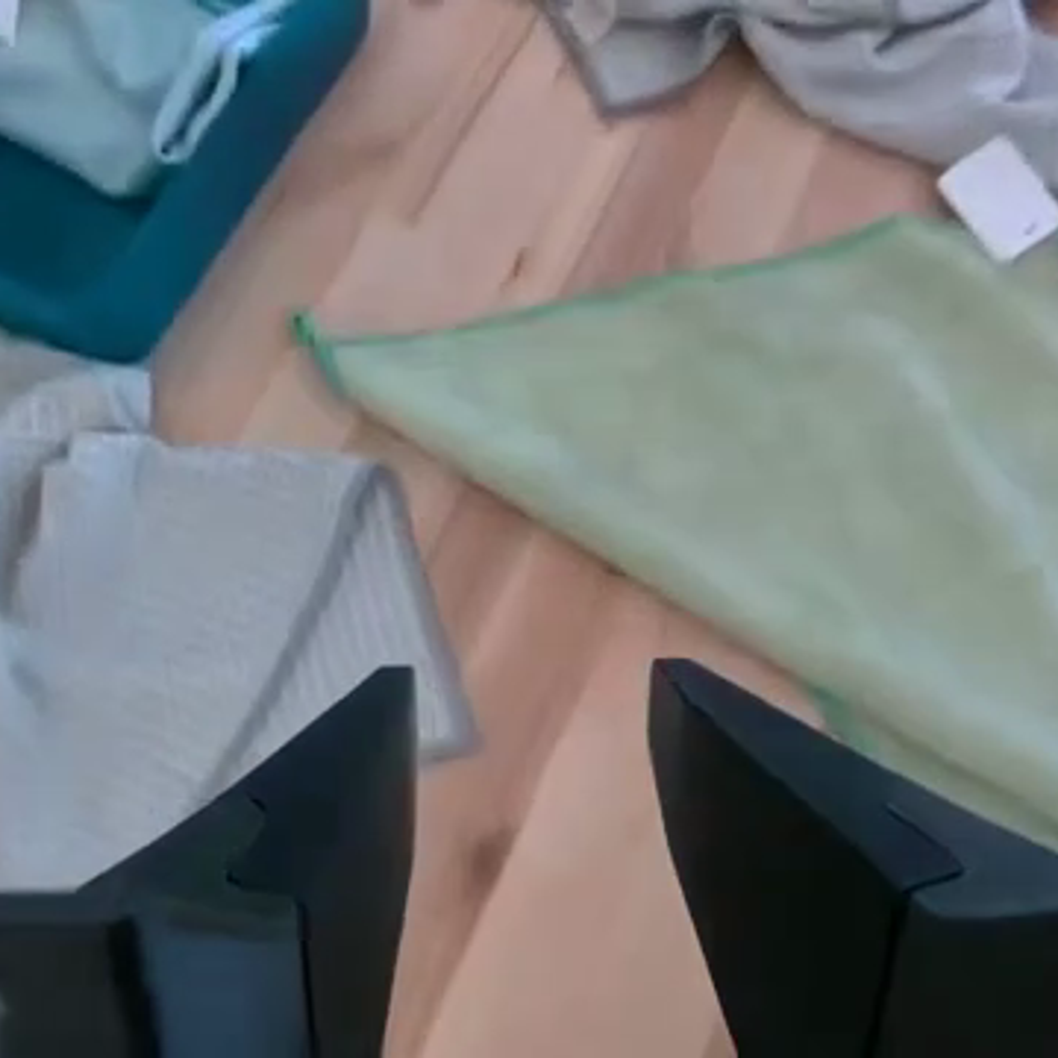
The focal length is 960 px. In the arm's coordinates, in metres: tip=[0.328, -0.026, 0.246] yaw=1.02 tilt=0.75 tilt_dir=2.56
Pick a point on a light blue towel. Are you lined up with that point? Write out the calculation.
Light blue towel: pixel (95, 89)
Going straight down, the gripper lands at: (450, 864)
Gap right in the image ~ -0.165 m
Gap up in the image ~ 0.340 m
Image right, in the arm's axes = (cos(yaw), sin(yaw)) = (cos(1.02), sin(1.02)) = (0.523, 0.852)
Image up, in the arm's axes = (-sin(yaw), cos(yaw)) = (-0.852, 0.523)
Move = gap right * image right + gap up * image up = -0.165 * (0.523, 0.852) + 0.340 * (-0.852, 0.523) = (-0.376, 0.037) m
Goal = tip + move = (0.328, -0.026) + (-0.376, 0.037) = (-0.048, 0.011) m
Length of the move = sqrt((-0.376)**2 + 0.037**2) = 0.378 m
Lined up (within 0.02 m)? 0.378 >= 0.02, so no
